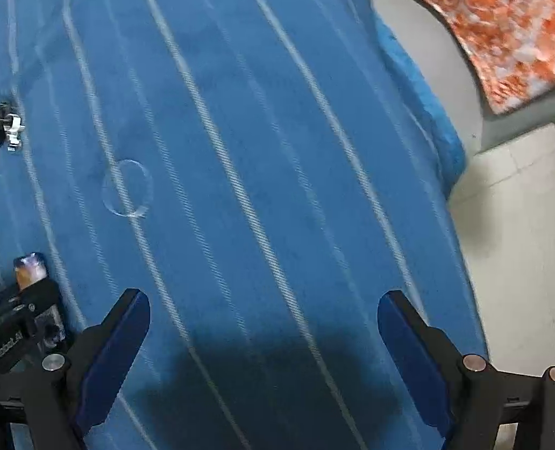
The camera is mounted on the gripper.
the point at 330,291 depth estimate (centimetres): 20.8
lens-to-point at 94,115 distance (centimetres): 20.4
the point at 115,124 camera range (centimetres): 20.5
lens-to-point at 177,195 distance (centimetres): 20.7
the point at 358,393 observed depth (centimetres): 21.0
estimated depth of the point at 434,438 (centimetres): 21.1
